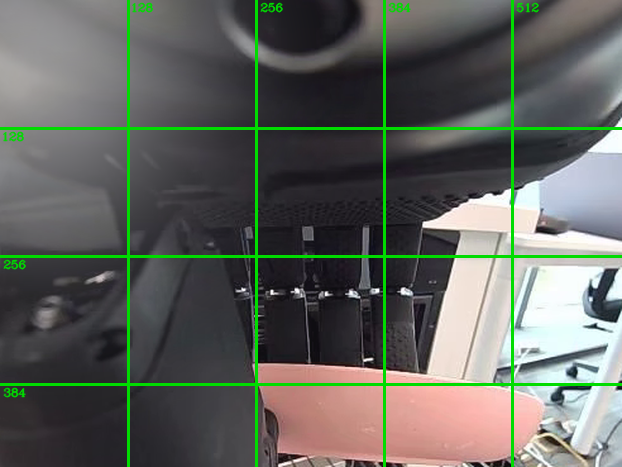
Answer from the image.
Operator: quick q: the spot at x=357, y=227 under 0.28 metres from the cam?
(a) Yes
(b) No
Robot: a
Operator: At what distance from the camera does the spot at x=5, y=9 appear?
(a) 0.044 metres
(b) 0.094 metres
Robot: a
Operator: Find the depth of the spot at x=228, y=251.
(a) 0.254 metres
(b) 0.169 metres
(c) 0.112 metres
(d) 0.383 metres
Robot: c
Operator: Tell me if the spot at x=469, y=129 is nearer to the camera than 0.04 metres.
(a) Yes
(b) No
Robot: b
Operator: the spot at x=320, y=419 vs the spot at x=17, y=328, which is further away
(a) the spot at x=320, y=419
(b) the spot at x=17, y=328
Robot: a
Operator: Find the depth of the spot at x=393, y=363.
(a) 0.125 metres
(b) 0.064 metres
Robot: a
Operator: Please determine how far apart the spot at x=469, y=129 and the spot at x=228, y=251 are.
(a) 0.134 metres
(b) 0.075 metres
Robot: b
